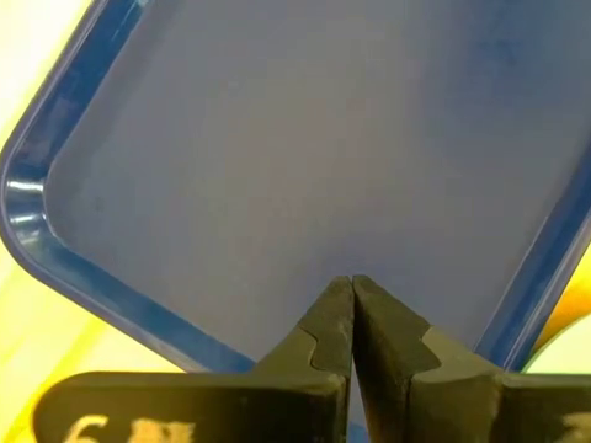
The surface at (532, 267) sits 10.1 in from the camera.
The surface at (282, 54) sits 10.9 in from the camera.
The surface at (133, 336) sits 9.6 in from the camera.
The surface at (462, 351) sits 2.5 in from the camera.
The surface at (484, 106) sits 10.5 in from the camera.
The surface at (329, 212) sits 10.6 in from the camera.
